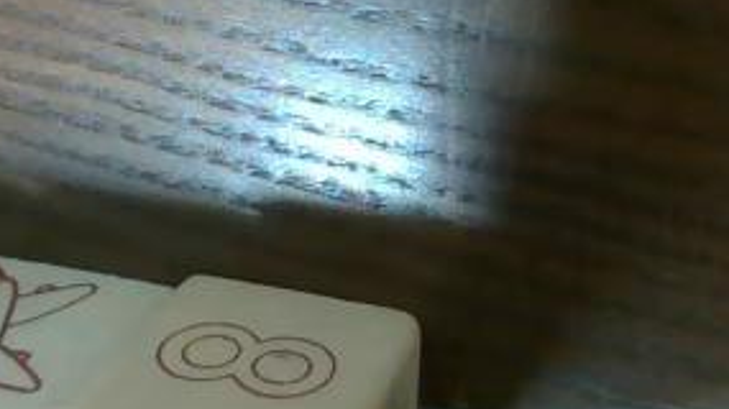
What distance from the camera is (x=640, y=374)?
91 millimetres

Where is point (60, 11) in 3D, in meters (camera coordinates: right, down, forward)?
(-0.035, -0.022, 0.097)

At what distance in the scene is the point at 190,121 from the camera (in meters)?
0.10

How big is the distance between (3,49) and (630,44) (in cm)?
7.2

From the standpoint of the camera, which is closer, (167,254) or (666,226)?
(666,226)

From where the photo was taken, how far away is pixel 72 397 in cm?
8.9

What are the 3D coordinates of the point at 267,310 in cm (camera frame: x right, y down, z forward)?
(-1.1, 1.2, 9.8)

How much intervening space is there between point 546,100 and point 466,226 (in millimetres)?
17

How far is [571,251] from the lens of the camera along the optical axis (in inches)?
3.49

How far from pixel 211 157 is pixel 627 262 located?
49 mm

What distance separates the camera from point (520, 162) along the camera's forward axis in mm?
87

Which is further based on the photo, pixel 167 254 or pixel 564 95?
pixel 167 254

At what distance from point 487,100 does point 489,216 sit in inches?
0.51

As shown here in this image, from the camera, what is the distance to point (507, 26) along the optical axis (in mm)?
82

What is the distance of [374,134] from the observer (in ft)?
0.30

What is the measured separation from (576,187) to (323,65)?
30mm

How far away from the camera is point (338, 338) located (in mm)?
94

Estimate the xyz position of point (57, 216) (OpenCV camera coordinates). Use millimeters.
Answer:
(-39, 1, 108)

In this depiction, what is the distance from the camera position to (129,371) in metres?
0.09
